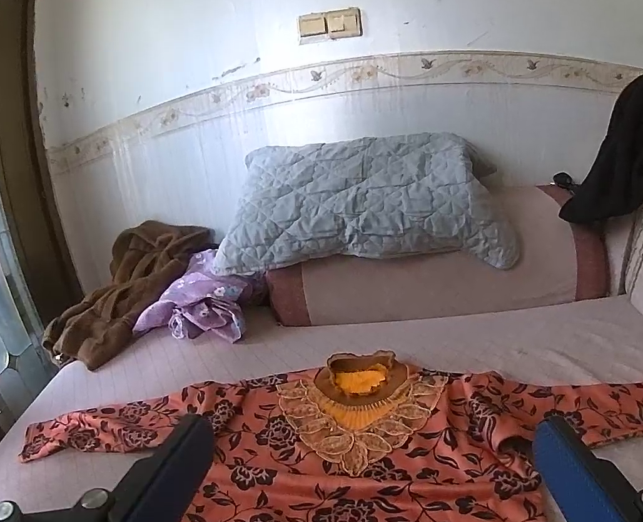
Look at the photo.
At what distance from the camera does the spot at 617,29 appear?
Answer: About 753 mm.
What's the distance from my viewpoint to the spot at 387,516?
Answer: About 346 mm.
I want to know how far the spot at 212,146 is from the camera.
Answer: About 1073 mm.
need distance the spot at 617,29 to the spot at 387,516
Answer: About 1354 mm.
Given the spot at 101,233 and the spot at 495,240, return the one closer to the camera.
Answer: The spot at 495,240.
